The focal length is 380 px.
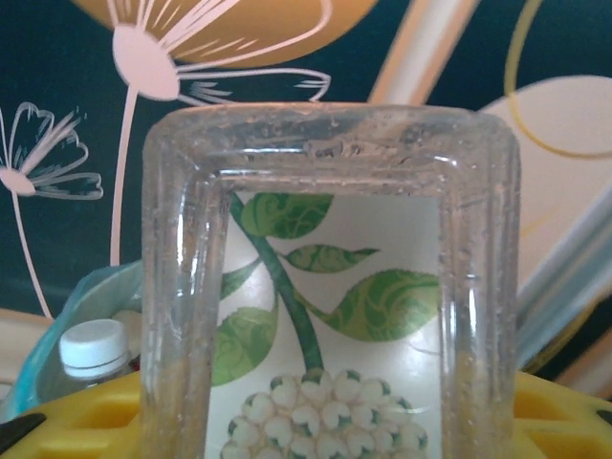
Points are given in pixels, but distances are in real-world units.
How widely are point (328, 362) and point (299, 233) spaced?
0.023 m

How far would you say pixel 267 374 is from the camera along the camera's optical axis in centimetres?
6.6

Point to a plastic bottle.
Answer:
(325, 287)

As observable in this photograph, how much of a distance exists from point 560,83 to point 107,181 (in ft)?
1.275

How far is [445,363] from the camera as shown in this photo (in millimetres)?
65

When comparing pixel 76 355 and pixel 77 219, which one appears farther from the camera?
pixel 77 219

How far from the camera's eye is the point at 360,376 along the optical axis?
2.56 inches

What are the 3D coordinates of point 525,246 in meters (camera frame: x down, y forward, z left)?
(0.013, 0.393, -0.231)

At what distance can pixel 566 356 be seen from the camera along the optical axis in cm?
39.4

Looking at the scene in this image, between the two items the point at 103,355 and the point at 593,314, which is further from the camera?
the point at 593,314

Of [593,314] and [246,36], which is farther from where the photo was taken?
[593,314]

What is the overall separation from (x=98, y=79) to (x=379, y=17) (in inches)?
8.44

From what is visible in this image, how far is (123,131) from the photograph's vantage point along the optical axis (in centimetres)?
30.6

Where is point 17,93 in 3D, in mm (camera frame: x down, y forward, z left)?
(-107, 286, 220)

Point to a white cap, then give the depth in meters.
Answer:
[93,346], 0.187 meters

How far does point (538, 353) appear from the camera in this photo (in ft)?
1.374

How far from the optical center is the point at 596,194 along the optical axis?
14.28 inches

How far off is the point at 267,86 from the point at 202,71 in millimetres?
50

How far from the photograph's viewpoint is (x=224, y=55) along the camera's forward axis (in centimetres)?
27.9
